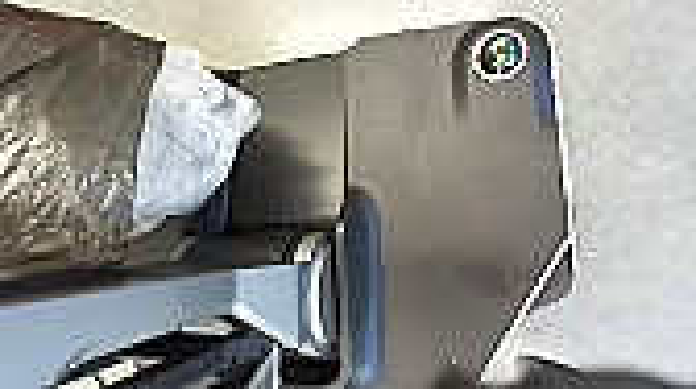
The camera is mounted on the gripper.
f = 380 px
Compute the depth of the point at (180, 105) in camera coordinates.
1) 348mm
2) 191mm
-> 1
In this picture, how far from the camera is the point at (606, 362)?
1) 314mm
2) 584mm
-> 2
Now determine: the point at (416, 250) or the point at (263, 163), which is farther from the camera?
1) the point at (263, 163)
2) the point at (416, 250)
-> 1
Looking at this photo, what's the depth of the point at (250, 196)?
1) 1666mm
2) 280mm
3) 508mm
4) 919mm
-> 3
Give the range difference of the point at (321, 97) relative to the point at (383, 357).
1) 285mm
2) 1272mm
3) 602mm
4) 135mm
-> 4
How distant is the point at (263, 163) from the point at (383, 357)?
1) 512mm
2) 293mm
-> 2
Estimate the distance that separates the point at (180, 105) and the point at (250, 196).
1) 338mm
2) 624mm
3) 1154mm
4) 183mm
-> 4
